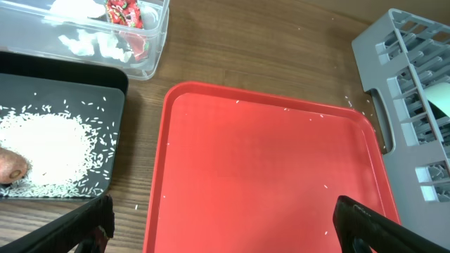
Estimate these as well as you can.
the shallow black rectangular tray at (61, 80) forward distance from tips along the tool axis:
10.2 in
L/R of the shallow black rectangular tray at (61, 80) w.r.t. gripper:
Left
